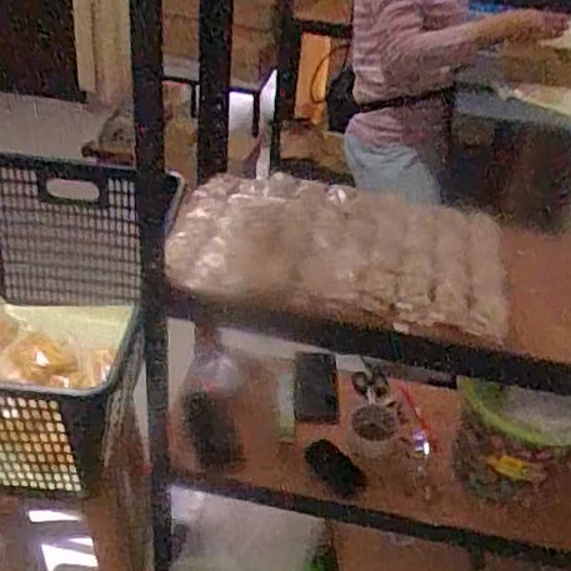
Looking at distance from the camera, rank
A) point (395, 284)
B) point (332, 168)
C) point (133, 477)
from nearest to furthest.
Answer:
point (395, 284)
point (133, 477)
point (332, 168)

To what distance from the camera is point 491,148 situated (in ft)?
5.332

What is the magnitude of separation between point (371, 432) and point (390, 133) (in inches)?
29.54

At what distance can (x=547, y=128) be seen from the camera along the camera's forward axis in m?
1.561

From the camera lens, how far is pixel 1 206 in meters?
1.347

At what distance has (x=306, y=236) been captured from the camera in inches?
42.68

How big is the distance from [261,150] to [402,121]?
51.81 inches

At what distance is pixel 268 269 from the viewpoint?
0.950 metres

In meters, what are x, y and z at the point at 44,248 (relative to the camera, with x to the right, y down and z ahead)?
(-0.471, -0.073, 1.388)

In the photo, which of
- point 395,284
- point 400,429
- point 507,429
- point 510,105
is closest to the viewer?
point 395,284

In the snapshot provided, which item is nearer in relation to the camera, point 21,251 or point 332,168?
point 21,251

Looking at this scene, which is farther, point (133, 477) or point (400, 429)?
point (133, 477)

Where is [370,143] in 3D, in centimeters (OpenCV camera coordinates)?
(19.8, -33.3, 166.6)

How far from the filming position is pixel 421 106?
63.35 inches

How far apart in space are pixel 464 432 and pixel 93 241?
0.780 m

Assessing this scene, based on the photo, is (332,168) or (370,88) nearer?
(370,88)

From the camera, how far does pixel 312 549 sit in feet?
4.297

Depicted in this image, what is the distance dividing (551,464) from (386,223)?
44.1 centimetres

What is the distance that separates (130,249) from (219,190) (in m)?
0.341

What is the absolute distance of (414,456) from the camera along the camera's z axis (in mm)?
1181

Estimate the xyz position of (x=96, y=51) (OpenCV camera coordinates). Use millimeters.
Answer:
(-343, -425, 1297)

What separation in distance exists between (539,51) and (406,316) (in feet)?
3.086

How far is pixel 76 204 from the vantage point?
1348 mm
